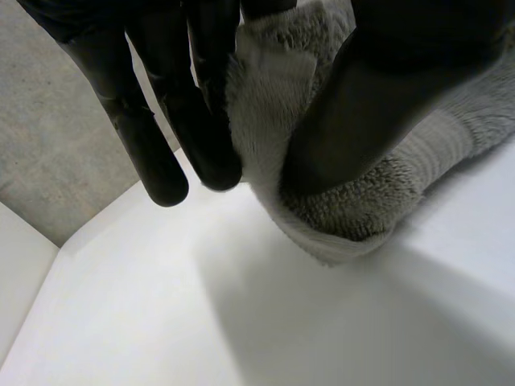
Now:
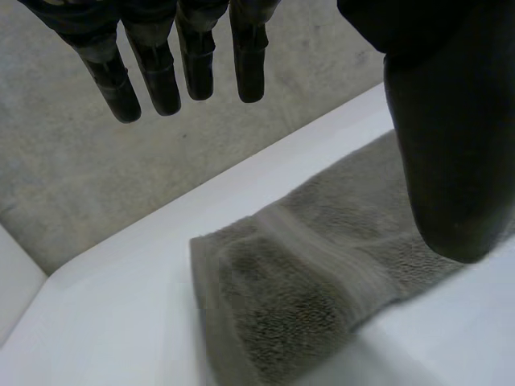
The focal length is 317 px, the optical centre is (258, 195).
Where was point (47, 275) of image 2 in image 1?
[58, 247]
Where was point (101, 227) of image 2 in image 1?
[103, 192]
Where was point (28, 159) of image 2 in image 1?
[14, 132]
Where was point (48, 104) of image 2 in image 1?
[21, 70]
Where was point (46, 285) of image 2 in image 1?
[58, 255]
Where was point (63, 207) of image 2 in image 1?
[61, 177]
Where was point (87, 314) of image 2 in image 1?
[105, 264]
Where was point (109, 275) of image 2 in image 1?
[119, 229]
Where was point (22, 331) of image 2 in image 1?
[46, 294]
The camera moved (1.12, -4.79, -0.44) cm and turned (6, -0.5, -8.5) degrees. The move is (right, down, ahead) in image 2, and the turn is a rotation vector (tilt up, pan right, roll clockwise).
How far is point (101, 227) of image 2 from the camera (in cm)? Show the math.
Same point in image 1: (103, 192)
Lens distortion: small
With the camera's turn undone = (103, 192) rotated by (-6, 0.5, 8.5) degrees = (106, 202)
Disparity in y = 202 − 227 = -25 px
Pixels from centre = 202 − 195 = 7 px
Depth = (focal length × move down − pixels from centre × move ahead) / disparity = (317 × (-4.79) − 7 × (-0.44)) / (-25) = (-1518.43 − (-3.08)) / (-25) = -1515.35 / (-25) = 60.6 cm
